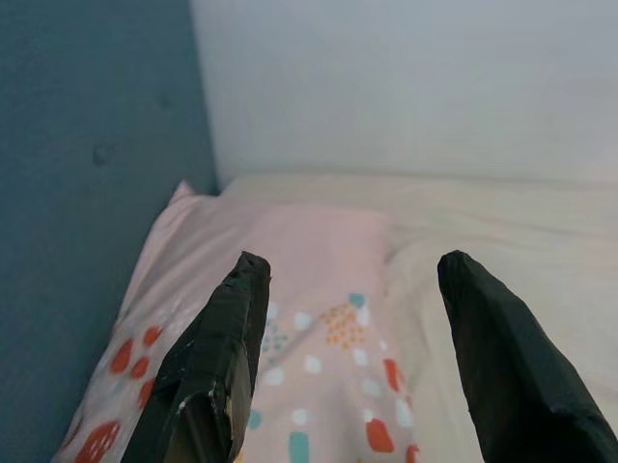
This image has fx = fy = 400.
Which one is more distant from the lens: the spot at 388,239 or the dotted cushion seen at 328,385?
The spot at 388,239

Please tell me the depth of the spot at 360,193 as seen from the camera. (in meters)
0.903 meters

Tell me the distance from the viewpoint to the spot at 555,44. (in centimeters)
81.2 centimeters

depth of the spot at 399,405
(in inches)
15.6 inches

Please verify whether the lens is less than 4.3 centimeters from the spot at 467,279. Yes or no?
No

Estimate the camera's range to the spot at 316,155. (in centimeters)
94.1 centimeters

